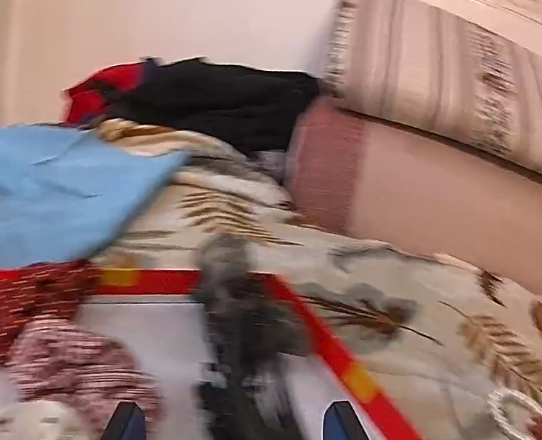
How far away does point (280,82) sit from the point where this was shot?
Answer: 0.801 metres
please estimate depth for point (335,432)
Answer: 0.100 metres
What's the camera depth reading for point (47,168)?
Answer: 0.534 metres
Range to point (527,285)?
Answer: 0.632 metres
